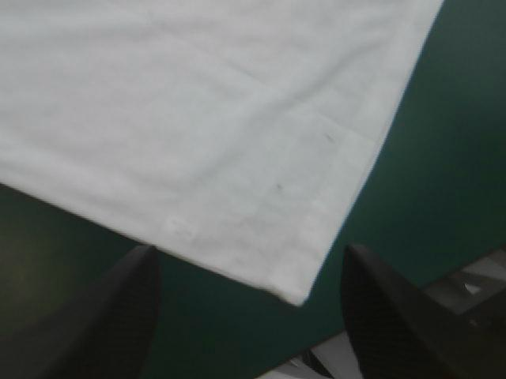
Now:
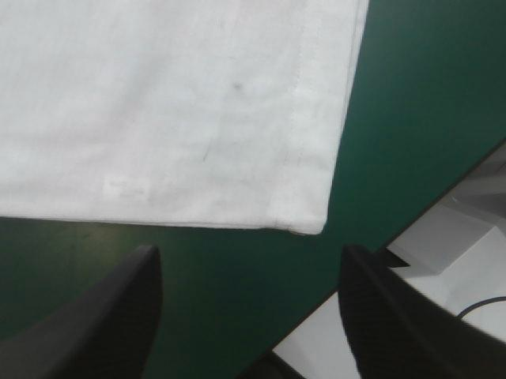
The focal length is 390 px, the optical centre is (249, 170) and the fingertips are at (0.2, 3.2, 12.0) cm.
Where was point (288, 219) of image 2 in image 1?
[281, 287]
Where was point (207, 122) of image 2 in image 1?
[251, 203]
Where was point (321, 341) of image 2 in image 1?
out of view
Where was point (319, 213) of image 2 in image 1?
[303, 290]
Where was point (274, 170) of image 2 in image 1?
[283, 249]
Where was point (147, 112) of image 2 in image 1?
[215, 183]
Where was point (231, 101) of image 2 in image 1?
[271, 195]
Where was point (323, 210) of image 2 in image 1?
[307, 288]
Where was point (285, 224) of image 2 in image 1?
[278, 291]
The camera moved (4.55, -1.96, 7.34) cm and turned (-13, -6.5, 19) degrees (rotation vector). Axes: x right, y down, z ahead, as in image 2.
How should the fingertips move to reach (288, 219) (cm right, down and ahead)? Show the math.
In image 1: (281, 287)
Lens distortion: small
Corrected for the turn = (281, 287) rotated by (13, 6.5, -19) degrees = (345, 175)
Shift in x = 345 - 288 = 57 px
Pixels from centre = 345 - 249 = 96 px
Depth = (focal length × move right - pixels from centre × move ahead) / shift = (390 × 4.55 - 96 × 7.34) / 57 = (1774.5 - 704.64) / 57 = 1069.86 / 57 = 18.8 cm
Right of the camera = (x - centre x) × depth / focal length = (288 - 249) × 18.8 / 390 = 1.9 cm
Down from the camera = (y - centre y) × depth / focal length = (219 - 170) × 18.8 / 390 = 2.4 cm
From the fingertips = (right, down, depth) - fingertips = (1.9, 2.4, 18.8) - (0.2, 3.2, 12.0) = (1.7, -0.8, 6.8) cm
If I closed now, would that point be between the fingertips? no
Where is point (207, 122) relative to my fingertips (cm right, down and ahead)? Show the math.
In image 1: (251, 203)
Lens distortion: small
Corrected for the turn = (251, 203) rotated by (13, 6.5, -19) degrees = (291, 106)
Shift in x = 291 - 207 = 84 px
Pixels from centre = 291 - 249 = 42 px
Depth = (focal length × move right - pixels from centre × move ahead) / shift = (390 × 4.55 - 42 × 7.34) / 84 = (1774.5 - 308.28) / 84 = 1466.22 / 84 = 17.5 cm
Right of the camera = (x - centre x) × depth / focal length = (207 - 249) × 17.5 / 390 = -1.9 cm
Down from the camera = (y - centre y) × depth / focal length = (122 - 170) × 17.5 / 390 = -2.2 cm
From the fingertips = (right, down, depth) - fingertips = (-1.9, -2.2, 17.5) - (0.2, 3.2, 12.0) = (-2.1, -5.4, 5.5) cm
If I closed now, would that point be between the fingertips? no
